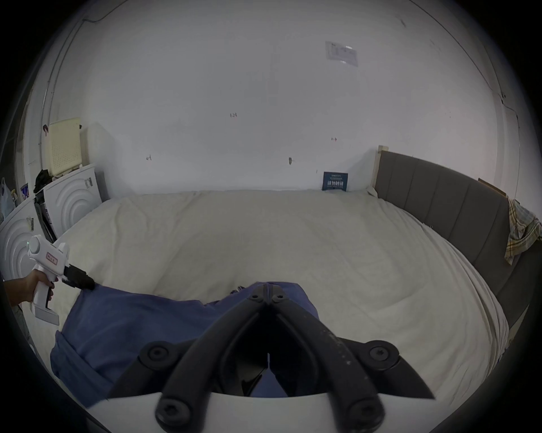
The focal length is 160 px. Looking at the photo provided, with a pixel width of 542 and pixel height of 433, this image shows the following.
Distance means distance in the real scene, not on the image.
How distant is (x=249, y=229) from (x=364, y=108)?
1.033 m

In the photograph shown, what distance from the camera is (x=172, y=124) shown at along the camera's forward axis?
781 millimetres

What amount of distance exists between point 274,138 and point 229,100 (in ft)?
1.179

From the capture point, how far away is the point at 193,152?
34.45 inches

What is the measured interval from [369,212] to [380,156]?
467mm

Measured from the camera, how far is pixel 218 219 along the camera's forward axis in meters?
0.591

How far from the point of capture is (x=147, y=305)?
23.2 centimetres

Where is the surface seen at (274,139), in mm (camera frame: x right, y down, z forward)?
(19, -453, 869)

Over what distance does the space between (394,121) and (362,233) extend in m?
0.969

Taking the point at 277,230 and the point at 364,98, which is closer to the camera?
the point at 277,230

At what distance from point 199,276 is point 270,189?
2.460 ft

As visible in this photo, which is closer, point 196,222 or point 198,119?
point 196,222

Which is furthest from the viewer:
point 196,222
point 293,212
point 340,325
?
point 293,212

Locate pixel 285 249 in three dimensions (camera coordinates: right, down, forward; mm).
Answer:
(39, 91, 438)

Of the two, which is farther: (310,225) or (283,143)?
(283,143)

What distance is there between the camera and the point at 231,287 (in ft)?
1.049

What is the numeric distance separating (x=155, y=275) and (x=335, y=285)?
1.430ft

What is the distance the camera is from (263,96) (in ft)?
2.460

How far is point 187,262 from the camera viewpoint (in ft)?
1.237

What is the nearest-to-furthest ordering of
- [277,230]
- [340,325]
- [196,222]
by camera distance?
[340,325] < [277,230] < [196,222]

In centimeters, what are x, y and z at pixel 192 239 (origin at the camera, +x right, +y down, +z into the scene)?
(-25.2, 7.1, 46.8)

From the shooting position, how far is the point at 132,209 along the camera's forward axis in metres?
0.661

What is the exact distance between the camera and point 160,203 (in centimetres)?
73.3
